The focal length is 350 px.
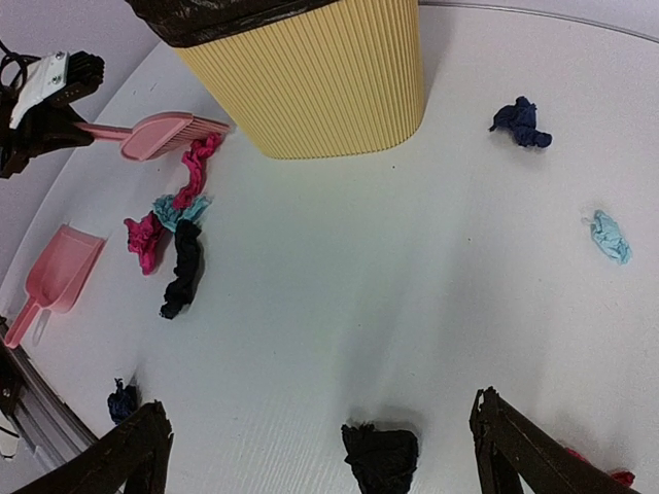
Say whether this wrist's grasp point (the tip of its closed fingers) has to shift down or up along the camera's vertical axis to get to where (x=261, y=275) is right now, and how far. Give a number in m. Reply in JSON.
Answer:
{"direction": "up", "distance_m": 0.027}

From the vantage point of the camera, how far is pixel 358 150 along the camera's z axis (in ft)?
1.104

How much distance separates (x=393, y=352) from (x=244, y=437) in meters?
0.139

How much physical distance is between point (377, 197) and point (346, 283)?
0.279ft

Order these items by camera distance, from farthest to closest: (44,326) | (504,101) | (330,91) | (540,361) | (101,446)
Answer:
(44,326)
(504,101)
(330,91)
(540,361)
(101,446)

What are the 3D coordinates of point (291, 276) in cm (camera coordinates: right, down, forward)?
(-2.6, 2.5, 30.7)

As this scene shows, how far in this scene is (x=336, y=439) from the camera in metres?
0.235

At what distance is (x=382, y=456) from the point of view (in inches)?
8.09

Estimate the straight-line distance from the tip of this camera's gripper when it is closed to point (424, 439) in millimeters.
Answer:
165

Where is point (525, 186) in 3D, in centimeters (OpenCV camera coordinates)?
(17.9, -5.3, 27.4)

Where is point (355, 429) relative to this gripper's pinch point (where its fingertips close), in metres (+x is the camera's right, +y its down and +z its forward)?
(0.025, 0.077, 0.135)

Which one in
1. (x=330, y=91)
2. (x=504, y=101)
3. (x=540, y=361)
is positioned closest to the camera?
(x=540, y=361)

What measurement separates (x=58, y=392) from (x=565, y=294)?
0.553m

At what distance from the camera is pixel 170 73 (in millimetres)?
581

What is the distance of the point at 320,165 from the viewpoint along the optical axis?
35.3cm

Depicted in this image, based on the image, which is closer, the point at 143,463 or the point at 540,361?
the point at 143,463

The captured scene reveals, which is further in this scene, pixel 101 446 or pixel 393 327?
pixel 393 327

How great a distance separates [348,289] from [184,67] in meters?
0.545

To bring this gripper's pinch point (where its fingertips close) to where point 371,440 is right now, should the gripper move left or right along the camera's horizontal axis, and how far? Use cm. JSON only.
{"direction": "right", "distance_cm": 3.4}

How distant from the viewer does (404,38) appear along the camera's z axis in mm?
236

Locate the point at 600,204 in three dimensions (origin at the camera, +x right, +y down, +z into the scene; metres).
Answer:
(0.245, -0.038, 0.243)

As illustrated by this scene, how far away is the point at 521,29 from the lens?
1.193 feet

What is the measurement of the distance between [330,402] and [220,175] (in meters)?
0.276

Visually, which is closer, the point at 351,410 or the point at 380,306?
the point at 351,410

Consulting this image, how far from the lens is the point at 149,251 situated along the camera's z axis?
359 mm

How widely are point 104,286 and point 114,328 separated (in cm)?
6.7

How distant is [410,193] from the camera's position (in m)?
0.306
